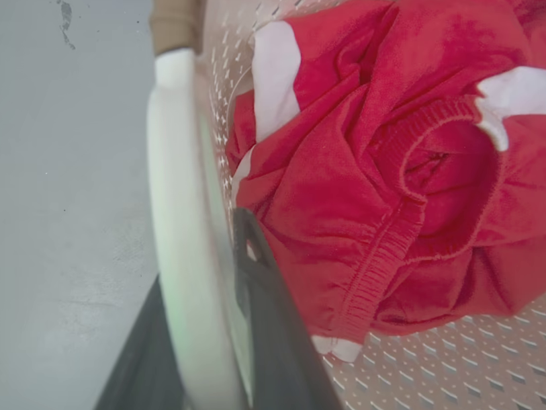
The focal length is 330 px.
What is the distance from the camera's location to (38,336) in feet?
0.864

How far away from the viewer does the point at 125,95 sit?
0.250 m

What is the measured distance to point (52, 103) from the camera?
24.2 cm

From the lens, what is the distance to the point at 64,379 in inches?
10.66

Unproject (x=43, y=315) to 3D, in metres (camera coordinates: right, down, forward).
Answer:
(-0.199, 0.097, 0.262)

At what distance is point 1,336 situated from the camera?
10.20 inches

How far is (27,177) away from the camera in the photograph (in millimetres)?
248

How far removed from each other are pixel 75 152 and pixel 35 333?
0.536 ft

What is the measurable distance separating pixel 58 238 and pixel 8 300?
0.241 feet

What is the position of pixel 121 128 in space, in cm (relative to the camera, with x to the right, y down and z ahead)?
(-12.2, -6.3, 25.3)

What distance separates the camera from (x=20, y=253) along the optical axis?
0.255 meters

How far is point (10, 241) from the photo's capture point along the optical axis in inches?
9.95

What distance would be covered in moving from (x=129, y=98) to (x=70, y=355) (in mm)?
229

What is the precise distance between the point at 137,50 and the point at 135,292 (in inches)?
7.84

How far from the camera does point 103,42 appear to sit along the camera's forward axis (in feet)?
0.771

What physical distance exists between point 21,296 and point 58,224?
0.239 feet

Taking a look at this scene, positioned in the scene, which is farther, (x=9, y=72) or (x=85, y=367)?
(x=85, y=367)

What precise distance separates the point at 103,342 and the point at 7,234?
0.409ft

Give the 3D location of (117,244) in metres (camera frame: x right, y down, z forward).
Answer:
(-0.131, 0.033, 0.264)
